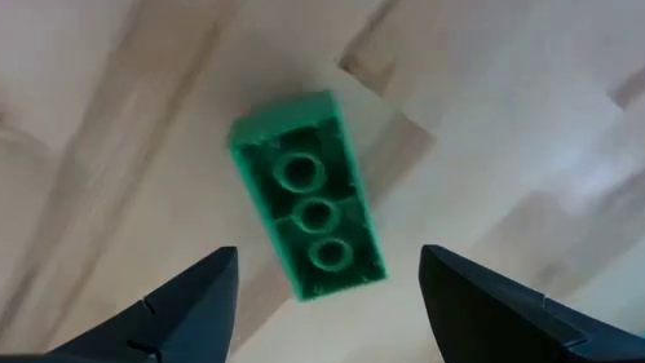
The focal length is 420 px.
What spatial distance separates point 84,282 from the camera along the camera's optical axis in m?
0.16

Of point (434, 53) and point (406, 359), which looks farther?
point (406, 359)

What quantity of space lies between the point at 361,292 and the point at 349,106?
8.2 cm

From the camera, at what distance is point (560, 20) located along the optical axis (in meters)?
0.13

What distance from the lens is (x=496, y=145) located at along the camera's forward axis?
151mm

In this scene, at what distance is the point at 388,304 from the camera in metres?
0.18

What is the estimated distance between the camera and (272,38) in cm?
12.4

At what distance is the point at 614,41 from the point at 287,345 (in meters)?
0.17

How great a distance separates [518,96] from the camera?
143mm

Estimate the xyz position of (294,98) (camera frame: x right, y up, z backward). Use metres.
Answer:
(-0.009, 0.026, -0.134)

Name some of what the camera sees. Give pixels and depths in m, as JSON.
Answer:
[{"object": "green block", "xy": [309, 213], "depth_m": 0.123}]

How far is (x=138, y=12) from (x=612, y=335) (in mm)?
130

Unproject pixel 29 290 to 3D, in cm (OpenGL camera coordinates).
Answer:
(-11.6, -4.3, -15.7)

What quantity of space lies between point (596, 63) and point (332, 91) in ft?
0.28

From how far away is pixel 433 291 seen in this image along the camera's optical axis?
0.334ft

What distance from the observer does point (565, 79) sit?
143mm

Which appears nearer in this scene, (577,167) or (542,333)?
(542,333)
